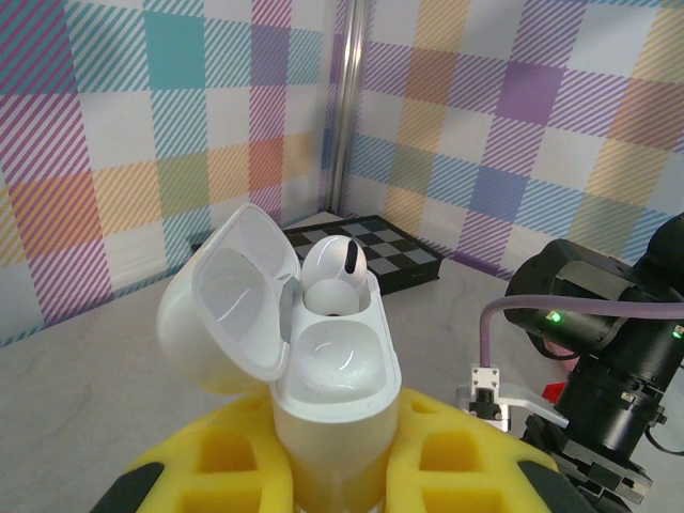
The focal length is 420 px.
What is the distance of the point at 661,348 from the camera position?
0.28 metres

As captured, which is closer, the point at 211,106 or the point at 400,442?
the point at 400,442

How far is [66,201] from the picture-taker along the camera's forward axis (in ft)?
1.59

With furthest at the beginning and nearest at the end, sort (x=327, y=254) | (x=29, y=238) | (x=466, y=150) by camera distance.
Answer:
(x=466, y=150) > (x=29, y=238) > (x=327, y=254)

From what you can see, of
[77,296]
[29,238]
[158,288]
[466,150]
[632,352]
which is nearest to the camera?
[632,352]

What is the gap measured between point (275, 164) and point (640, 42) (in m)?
0.59

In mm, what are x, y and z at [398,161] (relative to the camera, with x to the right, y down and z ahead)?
(127, -197, 860)

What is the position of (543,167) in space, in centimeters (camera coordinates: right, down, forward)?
(35.4, -15.4, 71.1)

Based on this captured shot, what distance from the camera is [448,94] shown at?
0.76 metres

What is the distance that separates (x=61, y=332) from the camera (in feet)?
1.59

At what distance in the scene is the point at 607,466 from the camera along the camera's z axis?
0.27m

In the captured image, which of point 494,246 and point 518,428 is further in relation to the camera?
point 494,246

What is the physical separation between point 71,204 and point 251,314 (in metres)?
0.52

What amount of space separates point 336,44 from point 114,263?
0.56 m

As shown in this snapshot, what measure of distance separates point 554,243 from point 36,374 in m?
0.50

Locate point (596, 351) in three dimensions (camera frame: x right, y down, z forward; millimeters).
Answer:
(184, 66, 293)

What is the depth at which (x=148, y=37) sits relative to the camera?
49.9cm

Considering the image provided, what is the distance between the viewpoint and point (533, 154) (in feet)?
2.34

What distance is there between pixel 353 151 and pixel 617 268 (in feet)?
2.24

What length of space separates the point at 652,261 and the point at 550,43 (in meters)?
0.49

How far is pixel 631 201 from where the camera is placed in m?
0.66

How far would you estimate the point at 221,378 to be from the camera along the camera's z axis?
0.198 ft

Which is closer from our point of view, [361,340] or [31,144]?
[361,340]
